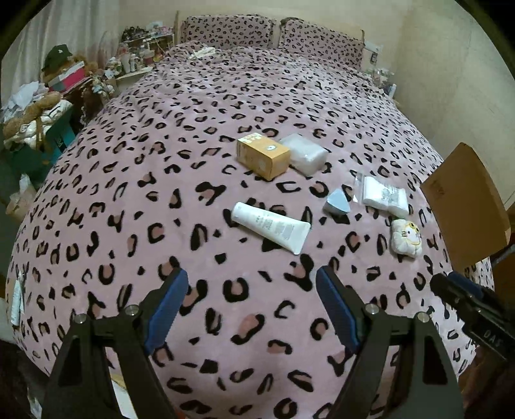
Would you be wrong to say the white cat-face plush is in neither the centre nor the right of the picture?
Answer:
yes
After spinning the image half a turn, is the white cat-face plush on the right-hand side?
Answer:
no
